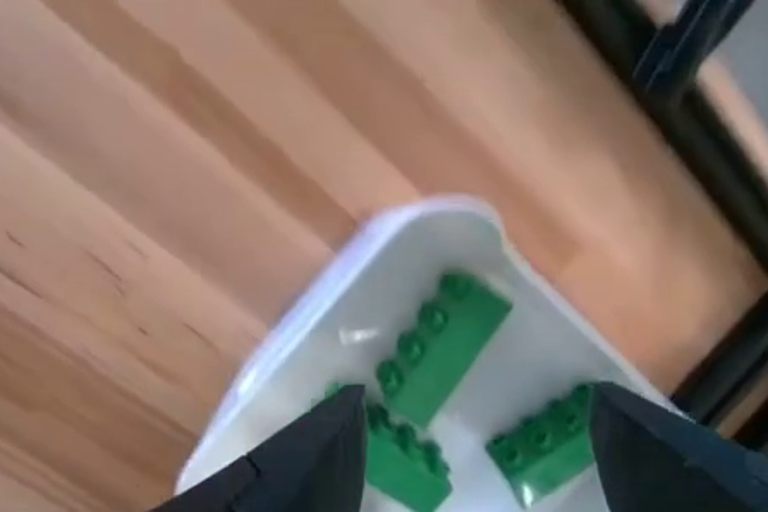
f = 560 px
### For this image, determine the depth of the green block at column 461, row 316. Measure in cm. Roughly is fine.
It's roughly 23 cm from the lens.

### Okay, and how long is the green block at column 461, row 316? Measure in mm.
Best guess, 64 mm.

